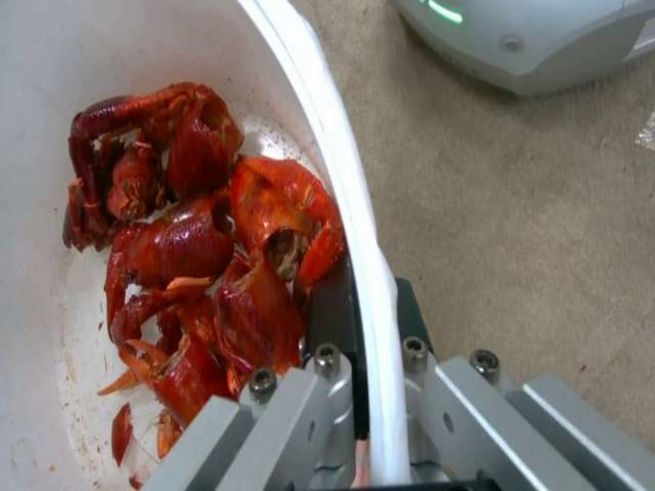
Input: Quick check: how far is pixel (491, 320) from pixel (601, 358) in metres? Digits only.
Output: 0.181
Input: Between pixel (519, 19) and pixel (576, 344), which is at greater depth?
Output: pixel (576, 344)
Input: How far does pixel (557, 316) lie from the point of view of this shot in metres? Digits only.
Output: 0.603
